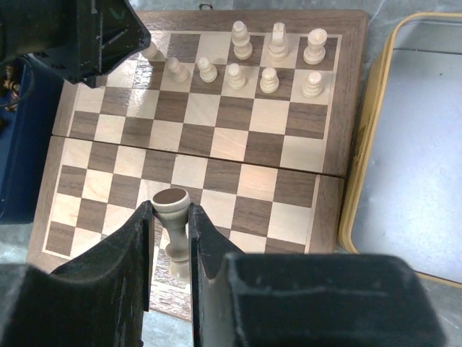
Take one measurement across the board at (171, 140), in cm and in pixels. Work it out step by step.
True span ≈ 28.9 cm
Endpoints: (51, 140), (349, 140)
Span in the image = 349 − 51 = 298 px
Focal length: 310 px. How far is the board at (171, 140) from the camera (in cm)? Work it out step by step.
Depth = focal length × true span / span in the image = 310 × 28.9 / 298 = 30.1 cm
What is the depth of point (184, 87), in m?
0.300
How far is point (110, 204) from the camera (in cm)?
30.7
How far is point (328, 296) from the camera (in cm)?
3.2
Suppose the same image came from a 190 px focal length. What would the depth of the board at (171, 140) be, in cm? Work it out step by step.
Depth = focal length × true span / span in the image = 190 × 28.9 / 298 = 18.4 cm
